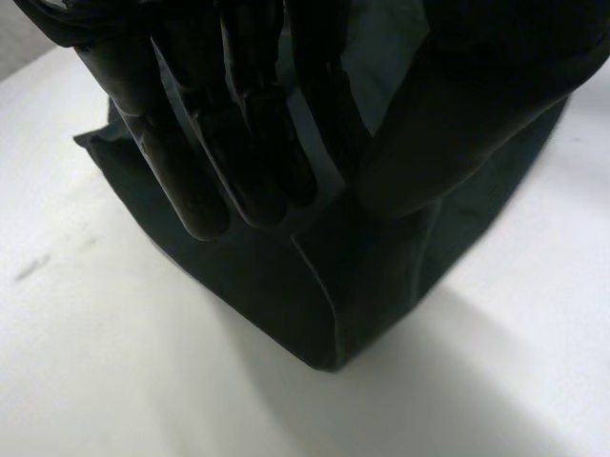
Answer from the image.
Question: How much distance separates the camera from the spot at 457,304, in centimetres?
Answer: 17.9 cm

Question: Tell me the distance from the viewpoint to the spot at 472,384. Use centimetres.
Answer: 15.9 cm

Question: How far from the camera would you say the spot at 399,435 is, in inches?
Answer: 6.0 in

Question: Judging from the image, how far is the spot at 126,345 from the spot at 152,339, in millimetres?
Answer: 16 mm

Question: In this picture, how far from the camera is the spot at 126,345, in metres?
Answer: 0.201 m

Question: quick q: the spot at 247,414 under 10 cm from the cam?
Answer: no

